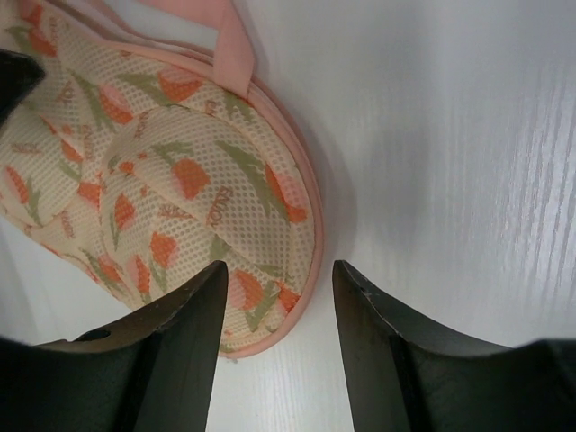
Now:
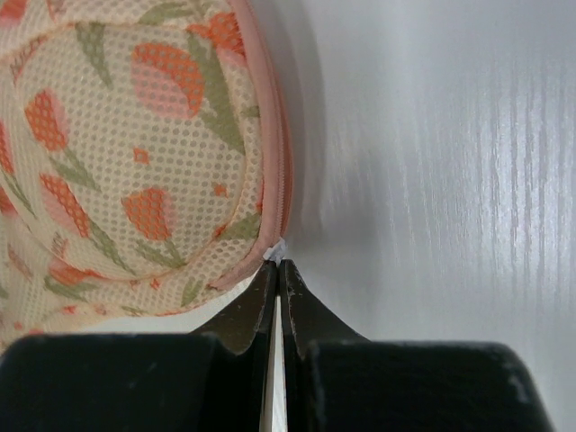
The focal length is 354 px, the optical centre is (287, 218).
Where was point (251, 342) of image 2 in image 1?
on the gripper
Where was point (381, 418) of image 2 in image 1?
on the gripper
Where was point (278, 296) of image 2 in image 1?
on the gripper
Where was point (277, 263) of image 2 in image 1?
on the gripper
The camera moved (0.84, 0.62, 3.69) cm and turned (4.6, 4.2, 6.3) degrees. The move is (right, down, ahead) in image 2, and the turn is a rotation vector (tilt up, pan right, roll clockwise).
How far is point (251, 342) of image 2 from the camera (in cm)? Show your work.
In image 1: it moves with the camera, so can't triangulate
Depth ≈ 6.9 cm
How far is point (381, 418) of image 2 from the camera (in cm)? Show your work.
In image 1: it moves with the camera, so can't triangulate
Depth ≈ 2.9 cm
